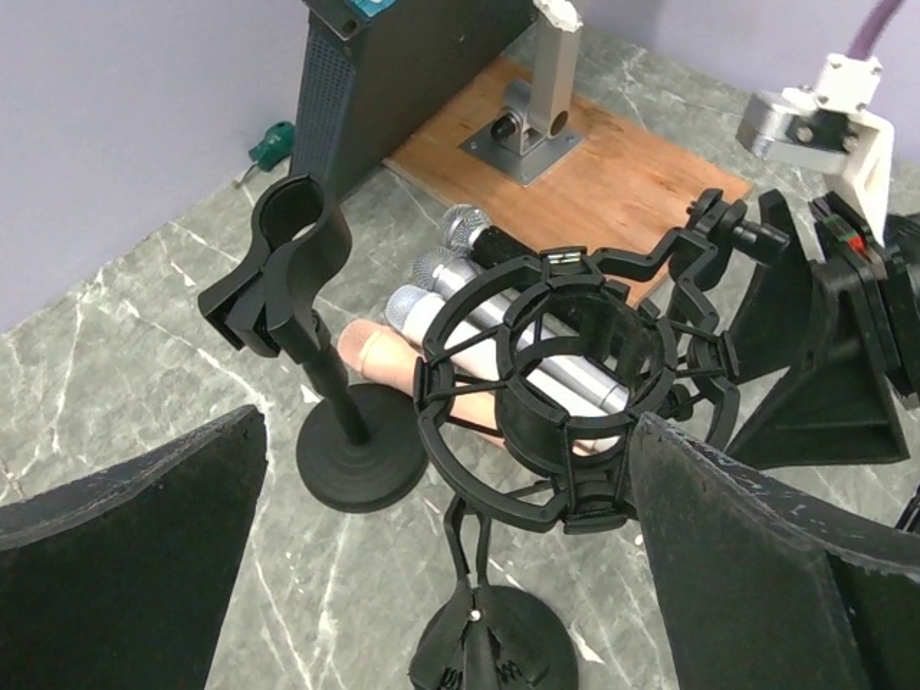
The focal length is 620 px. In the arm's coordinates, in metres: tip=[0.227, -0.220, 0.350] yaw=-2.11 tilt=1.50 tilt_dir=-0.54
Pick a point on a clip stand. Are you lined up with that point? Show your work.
Clip stand: at (361, 460)
Going straight down, the gripper lands at: (491, 654)
Error right in the picture ≈ -0.100 m
Error up in the picture ≈ 0.137 m
Picture right, in the arm's axes = (cos(yaw), sin(yaw)) = (cos(-2.11), sin(-2.11)) = (-0.513, -0.858)
Picture up, in the arm's axes = (-sin(yaw), cos(yaw)) = (0.858, -0.513)
Move = error right * picture right + error up * picture up = -0.100 * (-0.513, -0.858) + 0.137 * (0.858, -0.513) = (0.169, 0.016) m
Target = tip + move = (0.227, -0.220) + (0.169, 0.016) = (0.396, -0.204) m
Length of the move = sqrt(0.169^2 + 0.016^2) = 0.170 m
Lined up (within 0.02 m)? 0.170 >= 0.02, so no
